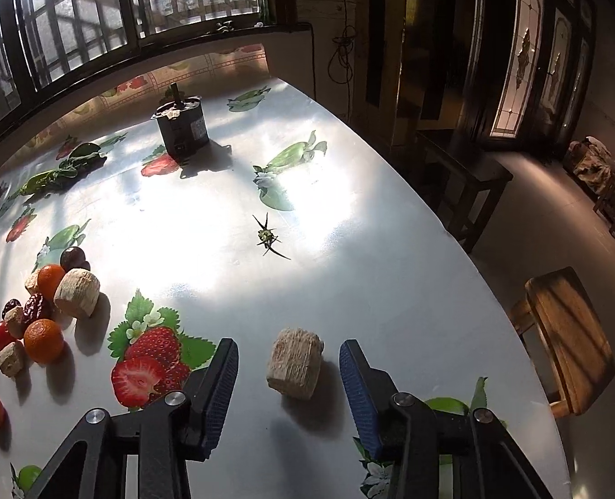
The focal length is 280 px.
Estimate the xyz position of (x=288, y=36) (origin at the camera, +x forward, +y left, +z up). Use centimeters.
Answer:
(96.8, 6.4, 95.7)

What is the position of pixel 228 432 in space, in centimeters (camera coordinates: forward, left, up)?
(11.6, 4.0, -9.4)

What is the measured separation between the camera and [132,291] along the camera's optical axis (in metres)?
0.174

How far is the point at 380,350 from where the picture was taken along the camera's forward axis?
14.2 centimetres

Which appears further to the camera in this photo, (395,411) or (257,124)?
(257,124)

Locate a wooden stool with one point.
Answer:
(568, 346)

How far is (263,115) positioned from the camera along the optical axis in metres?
0.355

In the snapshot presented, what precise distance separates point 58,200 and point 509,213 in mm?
2011

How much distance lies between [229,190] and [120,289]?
0.132 metres

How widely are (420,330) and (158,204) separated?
24.9cm

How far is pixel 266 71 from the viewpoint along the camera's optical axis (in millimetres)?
498

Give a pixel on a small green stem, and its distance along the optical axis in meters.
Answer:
[267, 235], 0.207 meters

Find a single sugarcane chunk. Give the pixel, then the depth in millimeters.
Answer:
[295,369], 117 millimeters

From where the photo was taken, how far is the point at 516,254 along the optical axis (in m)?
1.195

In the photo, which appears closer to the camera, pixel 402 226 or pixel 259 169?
pixel 402 226

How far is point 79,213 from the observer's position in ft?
0.807

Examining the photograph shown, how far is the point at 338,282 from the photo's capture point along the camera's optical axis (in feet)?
0.568

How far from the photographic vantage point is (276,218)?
21.9 centimetres

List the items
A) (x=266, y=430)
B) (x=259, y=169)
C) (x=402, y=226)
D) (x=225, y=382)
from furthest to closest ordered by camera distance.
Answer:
(x=259, y=169), (x=402, y=226), (x=266, y=430), (x=225, y=382)

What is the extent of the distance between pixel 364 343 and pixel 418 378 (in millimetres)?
37
